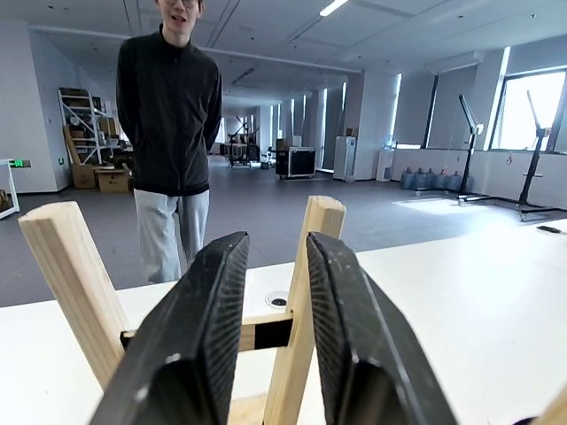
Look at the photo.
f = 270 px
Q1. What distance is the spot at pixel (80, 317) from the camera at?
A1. Depth: 15.4 centimeters.

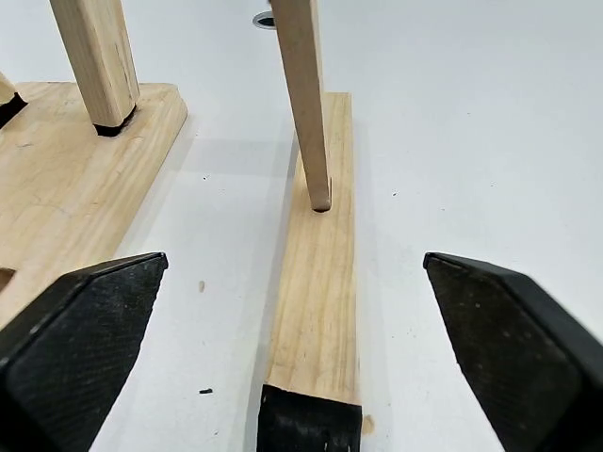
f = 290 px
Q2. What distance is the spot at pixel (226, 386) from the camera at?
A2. Depth: 12.5 centimeters.

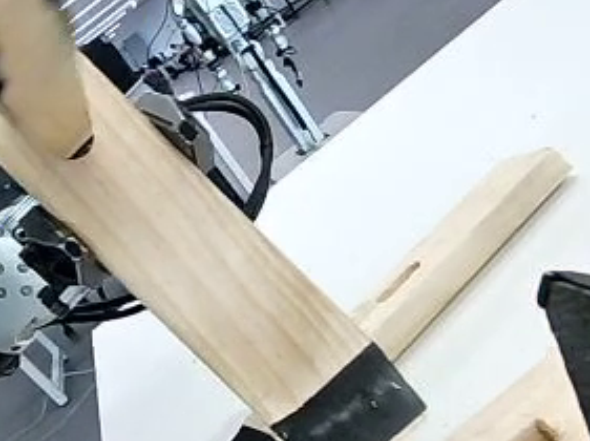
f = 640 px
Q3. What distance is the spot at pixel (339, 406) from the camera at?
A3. Depth: 18.2 centimeters.

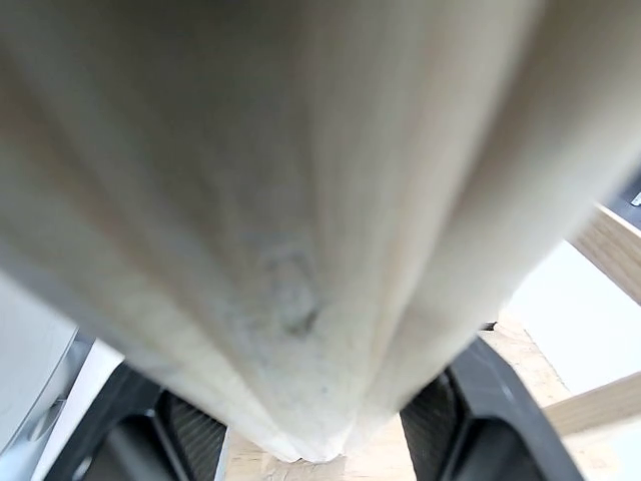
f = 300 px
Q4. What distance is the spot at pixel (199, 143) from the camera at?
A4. Depth: 3.6 centimeters.

